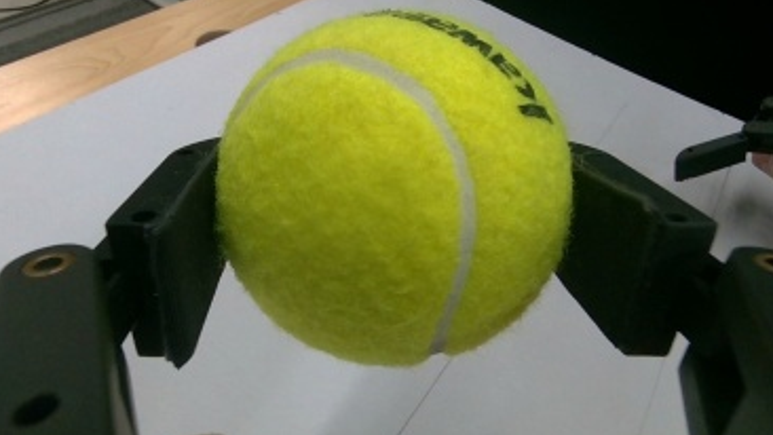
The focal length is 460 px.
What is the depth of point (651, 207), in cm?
7.8
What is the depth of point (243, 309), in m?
0.238
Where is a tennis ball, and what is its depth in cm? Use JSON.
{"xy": [396, 174], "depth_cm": 7.1}
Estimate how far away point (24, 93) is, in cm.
35.2
